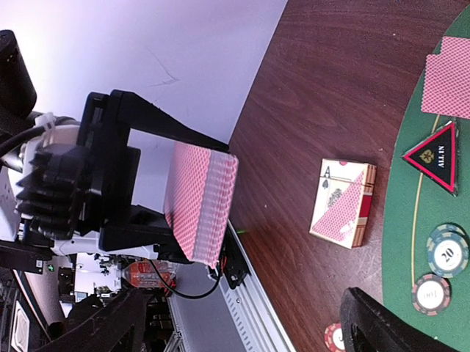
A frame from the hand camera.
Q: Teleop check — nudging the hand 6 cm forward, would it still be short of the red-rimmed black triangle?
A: yes
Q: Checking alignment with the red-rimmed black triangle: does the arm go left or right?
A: right
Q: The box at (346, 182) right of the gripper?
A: yes
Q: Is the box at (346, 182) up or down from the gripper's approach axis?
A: down
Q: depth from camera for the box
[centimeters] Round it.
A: roughly 25 cm
